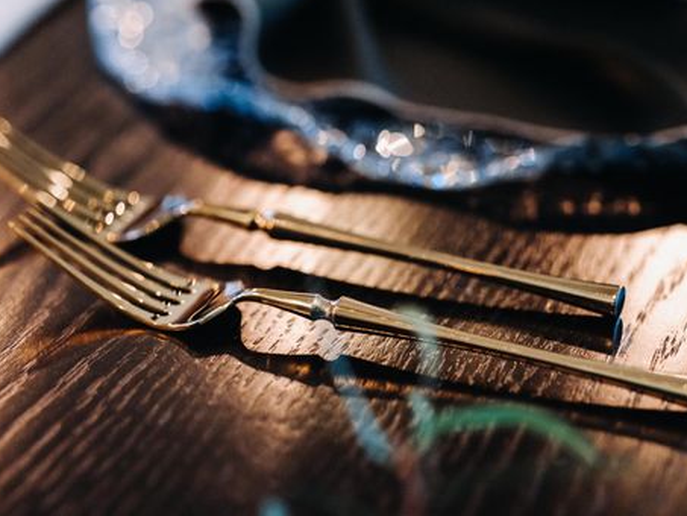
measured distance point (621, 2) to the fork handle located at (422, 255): 13.8 cm
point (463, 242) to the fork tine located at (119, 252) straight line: 9.5 cm
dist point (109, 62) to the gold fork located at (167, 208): 9.2 cm
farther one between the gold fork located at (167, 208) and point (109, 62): Point (109, 62)
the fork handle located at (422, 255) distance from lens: 30.9 cm
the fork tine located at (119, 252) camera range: 31.4 cm
